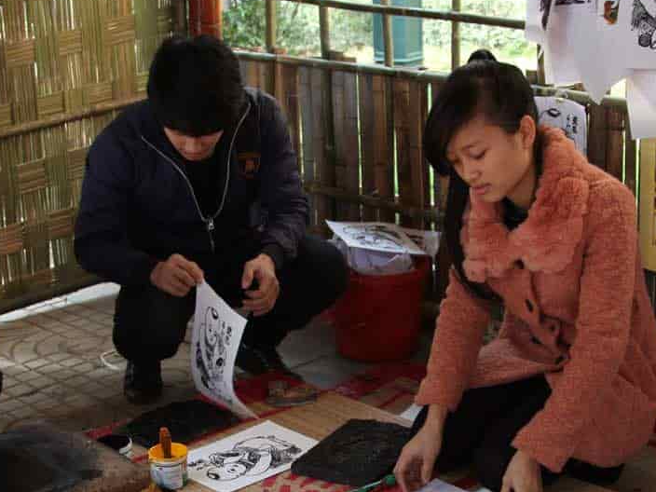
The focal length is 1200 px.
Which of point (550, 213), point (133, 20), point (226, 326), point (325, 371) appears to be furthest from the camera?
point (133, 20)

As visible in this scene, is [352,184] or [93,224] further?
[352,184]

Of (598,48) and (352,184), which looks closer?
(598,48)

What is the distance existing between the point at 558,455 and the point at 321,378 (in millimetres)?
1145

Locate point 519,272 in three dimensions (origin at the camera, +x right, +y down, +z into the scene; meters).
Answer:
(0.41, 0.06, 2.56)

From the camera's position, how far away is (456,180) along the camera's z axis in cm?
257

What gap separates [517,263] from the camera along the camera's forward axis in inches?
100

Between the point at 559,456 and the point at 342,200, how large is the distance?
1.70m

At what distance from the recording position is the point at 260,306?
325cm

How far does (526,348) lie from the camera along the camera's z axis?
107 inches

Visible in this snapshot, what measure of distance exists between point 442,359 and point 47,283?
6.00 ft

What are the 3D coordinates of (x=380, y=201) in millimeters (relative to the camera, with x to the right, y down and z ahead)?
(169, -136, 3822)

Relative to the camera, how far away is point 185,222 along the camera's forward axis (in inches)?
131

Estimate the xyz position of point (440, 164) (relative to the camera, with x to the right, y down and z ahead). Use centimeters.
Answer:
(22, -16, 237)

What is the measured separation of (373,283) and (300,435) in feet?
2.15

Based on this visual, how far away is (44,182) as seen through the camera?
13.0 feet

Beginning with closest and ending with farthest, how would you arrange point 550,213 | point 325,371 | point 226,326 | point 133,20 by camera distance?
point 550,213 → point 226,326 → point 325,371 → point 133,20

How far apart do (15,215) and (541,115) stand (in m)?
1.73

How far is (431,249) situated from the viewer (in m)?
3.62

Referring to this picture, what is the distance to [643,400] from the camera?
2517 millimetres

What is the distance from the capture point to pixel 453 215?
8.67 feet

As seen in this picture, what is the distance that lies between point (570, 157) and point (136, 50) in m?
2.09
